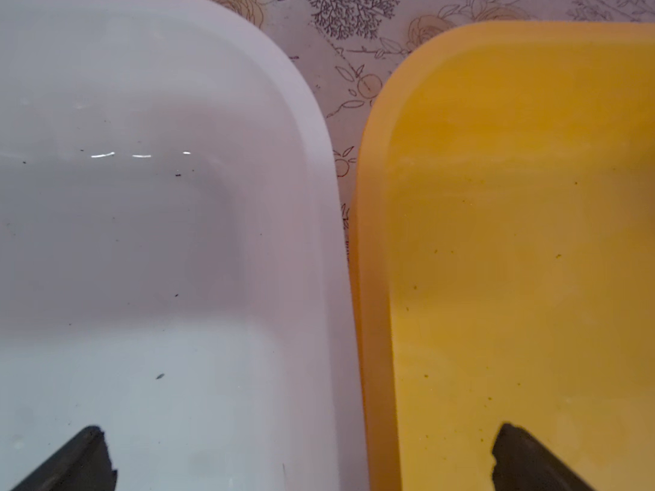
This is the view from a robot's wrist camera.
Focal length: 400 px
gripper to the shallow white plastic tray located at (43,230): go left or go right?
left
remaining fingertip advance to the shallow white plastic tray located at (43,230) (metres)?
0.077
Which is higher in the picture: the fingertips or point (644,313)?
point (644,313)
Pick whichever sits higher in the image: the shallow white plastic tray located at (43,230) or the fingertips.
the shallow white plastic tray located at (43,230)
